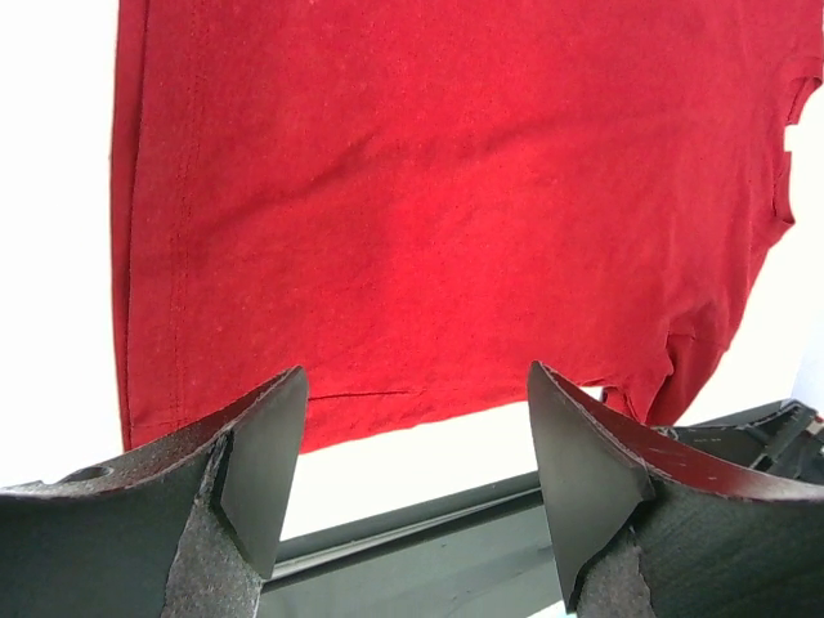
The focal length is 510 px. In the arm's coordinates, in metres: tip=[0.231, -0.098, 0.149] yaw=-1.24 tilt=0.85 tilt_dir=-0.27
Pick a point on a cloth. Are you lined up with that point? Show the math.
Cloth: at (410, 200)
Going straight down, the gripper lands at: (272, 300)
Error right in the picture ≈ 0.084 m
Error up in the picture ≈ 0.051 m
Picture right, in the arm's axes = (cos(yaw), sin(yaw)) = (cos(-1.24), sin(-1.24)) = (0.325, -0.946)
Picture up, in the arm's axes = (-sin(yaw), cos(yaw)) = (0.946, 0.325)
Move = error right × picture right + error up × picture up = 0.084 × (0.325, -0.946) + 0.051 × (0.946, 0.325) = (0.076, -0.063) m
Target = tip + move = (0.231, -0.098) + (0.076, -0.063) = (0.307, -0.161) m
Length of the move = √(0.076² + (-0.063)²) = 0.099 m
Lined up (within 0.02 m)? 0.099 ≥ 0.02, so no
